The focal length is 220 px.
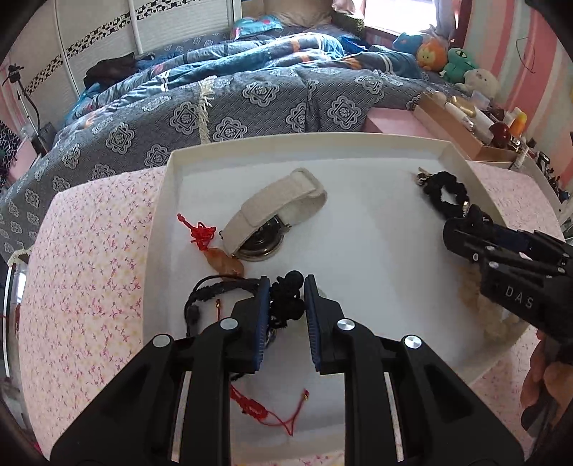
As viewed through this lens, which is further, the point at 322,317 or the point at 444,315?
the point at 444,315

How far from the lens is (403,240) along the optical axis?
17.2cm

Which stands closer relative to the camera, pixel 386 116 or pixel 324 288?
pixel 324 288

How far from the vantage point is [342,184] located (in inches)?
7.99

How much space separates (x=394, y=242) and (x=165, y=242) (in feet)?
0.611

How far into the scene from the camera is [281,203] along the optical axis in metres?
0.142

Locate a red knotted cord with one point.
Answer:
(203, 234)

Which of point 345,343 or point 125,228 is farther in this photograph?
point 125,228

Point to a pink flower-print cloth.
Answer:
(90, 251)

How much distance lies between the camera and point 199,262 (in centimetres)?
15.8

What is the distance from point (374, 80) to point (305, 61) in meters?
0.541

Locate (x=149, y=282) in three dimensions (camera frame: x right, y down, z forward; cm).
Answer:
(-8.8, 3.4, 12.0)

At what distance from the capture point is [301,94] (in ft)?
1.414

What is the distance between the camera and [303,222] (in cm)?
17.9

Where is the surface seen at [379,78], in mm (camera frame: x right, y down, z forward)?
(253, -407, 459)

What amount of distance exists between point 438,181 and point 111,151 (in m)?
0.625

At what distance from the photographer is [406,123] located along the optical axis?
45.2 centimetres

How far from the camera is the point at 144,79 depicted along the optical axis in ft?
2.709

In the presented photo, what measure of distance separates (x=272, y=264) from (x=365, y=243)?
0.076 m
